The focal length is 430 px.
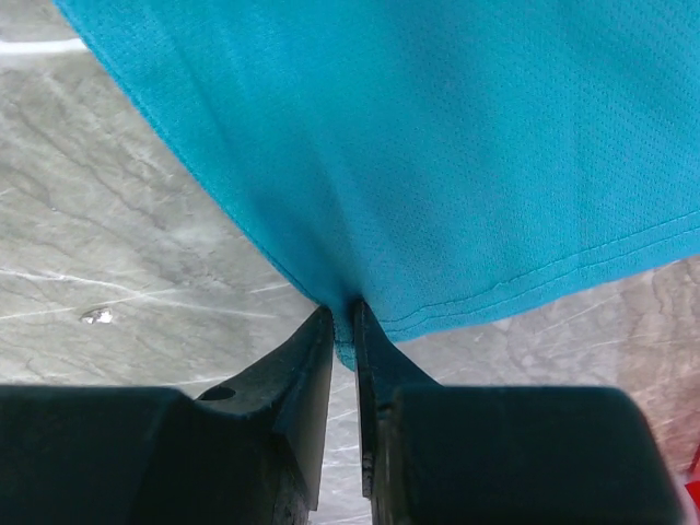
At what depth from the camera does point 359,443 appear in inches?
9.23

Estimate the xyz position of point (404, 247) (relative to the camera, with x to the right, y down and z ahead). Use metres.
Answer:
(0.014, -0.004, 0.133)

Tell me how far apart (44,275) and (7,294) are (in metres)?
0.015

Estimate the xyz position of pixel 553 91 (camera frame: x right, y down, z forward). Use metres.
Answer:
(0.047, -0.041, 0.104)

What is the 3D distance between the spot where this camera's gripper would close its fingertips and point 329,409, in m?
0.075

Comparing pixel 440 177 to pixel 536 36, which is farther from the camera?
pixel 440 177

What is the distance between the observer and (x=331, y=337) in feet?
0.493

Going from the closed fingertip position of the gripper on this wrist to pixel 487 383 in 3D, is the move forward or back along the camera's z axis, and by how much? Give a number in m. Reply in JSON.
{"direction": "forward", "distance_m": 0.055}

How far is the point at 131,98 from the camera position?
0.091 meters

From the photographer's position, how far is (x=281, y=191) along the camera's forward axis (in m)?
0.114

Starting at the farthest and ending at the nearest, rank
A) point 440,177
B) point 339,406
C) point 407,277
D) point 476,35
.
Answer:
1. point 339,406
2. point 407,277
3. point 440,177
4. point 476,35

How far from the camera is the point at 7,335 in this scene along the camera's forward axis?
0.139m

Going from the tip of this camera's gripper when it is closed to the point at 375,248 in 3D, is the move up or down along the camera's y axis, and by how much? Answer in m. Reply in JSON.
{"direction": "up", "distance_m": 0.022}

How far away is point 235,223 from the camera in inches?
4.65

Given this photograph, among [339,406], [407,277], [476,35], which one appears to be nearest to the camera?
[476,35]

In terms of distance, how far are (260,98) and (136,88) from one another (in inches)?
1.01

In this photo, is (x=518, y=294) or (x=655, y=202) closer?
(x=655, y=202)

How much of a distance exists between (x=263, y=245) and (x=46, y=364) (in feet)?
0.321

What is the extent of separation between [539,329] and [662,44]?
11.1 cm

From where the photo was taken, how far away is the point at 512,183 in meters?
0.121

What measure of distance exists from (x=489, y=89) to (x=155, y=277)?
10.6 centimetres

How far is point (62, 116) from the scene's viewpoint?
9.2cm

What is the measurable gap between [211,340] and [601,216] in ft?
0.451

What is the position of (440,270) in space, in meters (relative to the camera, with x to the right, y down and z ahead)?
(0.027, 0.003, 0.142)

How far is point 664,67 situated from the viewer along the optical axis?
10.3 cm

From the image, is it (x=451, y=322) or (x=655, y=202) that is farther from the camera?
(x=451, y=322)

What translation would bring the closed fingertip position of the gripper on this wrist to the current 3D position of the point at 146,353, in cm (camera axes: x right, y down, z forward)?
(-7.2, 1.5, 0.6)
